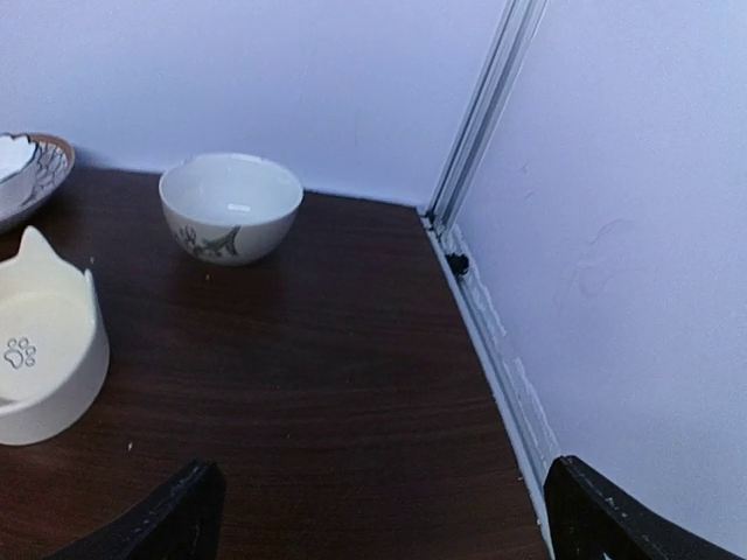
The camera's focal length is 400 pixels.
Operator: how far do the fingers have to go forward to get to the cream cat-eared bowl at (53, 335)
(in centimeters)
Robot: 10.4 cm
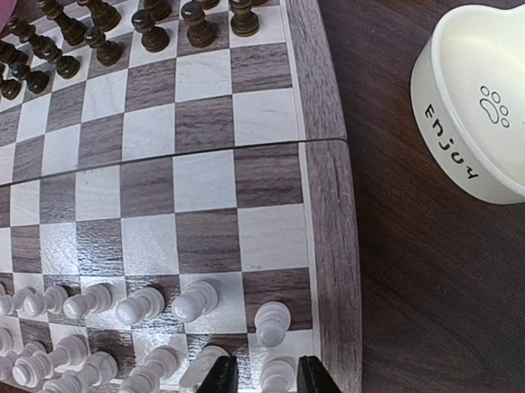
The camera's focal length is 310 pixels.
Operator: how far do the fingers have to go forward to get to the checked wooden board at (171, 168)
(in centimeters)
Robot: 7.8 cm
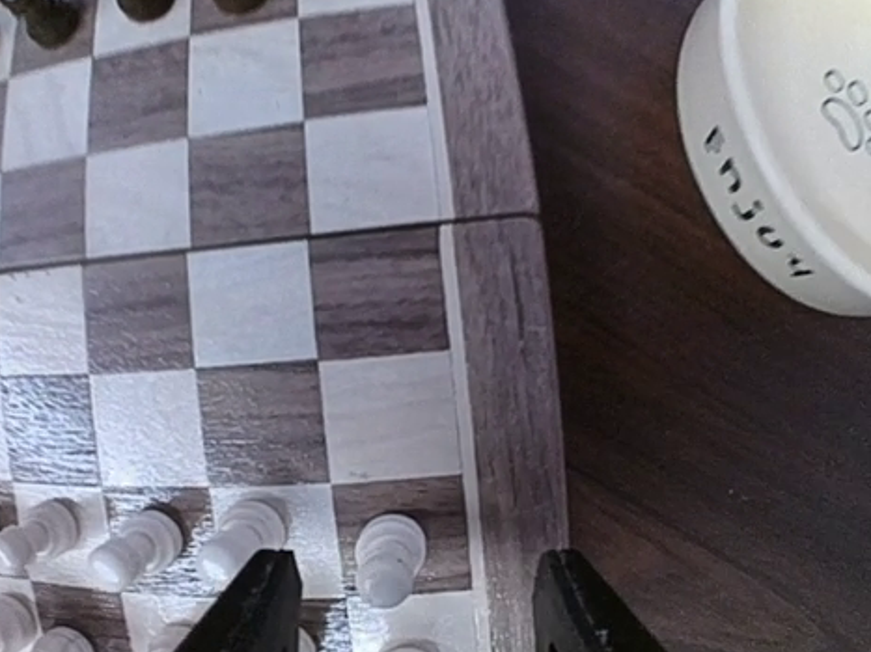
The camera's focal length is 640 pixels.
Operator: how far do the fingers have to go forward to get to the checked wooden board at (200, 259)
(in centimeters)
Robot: 7.3 cm
